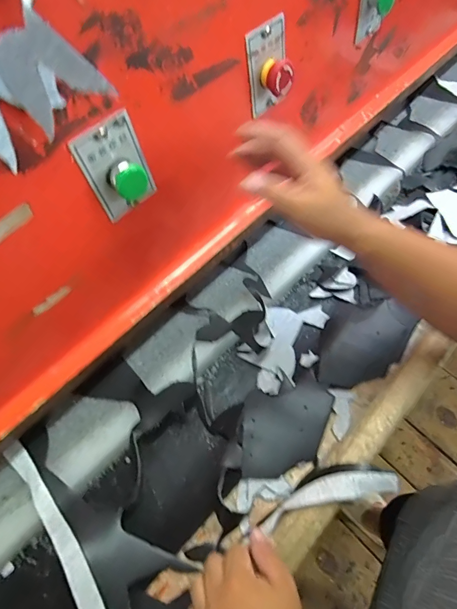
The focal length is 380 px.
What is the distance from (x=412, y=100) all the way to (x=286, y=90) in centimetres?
43.1

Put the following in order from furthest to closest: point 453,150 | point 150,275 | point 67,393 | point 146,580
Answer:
point 453,150
point 150,275
point 67,393
point 146,580

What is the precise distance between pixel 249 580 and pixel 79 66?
41.5 centimetres

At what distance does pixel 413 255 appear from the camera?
36.6 centimetres

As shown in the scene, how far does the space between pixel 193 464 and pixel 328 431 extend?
0.171 metres

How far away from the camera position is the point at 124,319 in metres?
0.493

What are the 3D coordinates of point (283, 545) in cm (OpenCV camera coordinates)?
(5.5, 23.5, 36.7)

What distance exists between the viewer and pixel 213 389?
52.7 cm

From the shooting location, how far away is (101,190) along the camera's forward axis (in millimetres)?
377

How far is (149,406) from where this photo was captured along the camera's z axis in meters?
0.485

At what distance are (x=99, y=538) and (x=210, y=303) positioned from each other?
0.999ft

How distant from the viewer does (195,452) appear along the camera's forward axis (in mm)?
485

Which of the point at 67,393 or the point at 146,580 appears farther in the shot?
the point at 67,393

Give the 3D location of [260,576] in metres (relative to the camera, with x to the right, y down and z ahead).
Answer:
(0.029, 0.242, 0.337)

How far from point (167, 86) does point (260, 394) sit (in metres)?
0.353

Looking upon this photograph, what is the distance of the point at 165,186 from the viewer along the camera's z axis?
1.701 feet

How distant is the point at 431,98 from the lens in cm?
71.9

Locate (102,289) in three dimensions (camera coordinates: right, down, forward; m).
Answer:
(-0.167, -0.020, 0.539)

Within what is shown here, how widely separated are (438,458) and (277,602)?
3.656 ft

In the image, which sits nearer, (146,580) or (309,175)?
(309,175)

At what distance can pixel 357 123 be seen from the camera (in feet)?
2.076

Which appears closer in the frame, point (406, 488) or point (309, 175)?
point (309, 175)

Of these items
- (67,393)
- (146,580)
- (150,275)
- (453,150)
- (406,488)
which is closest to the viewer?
(146,580)
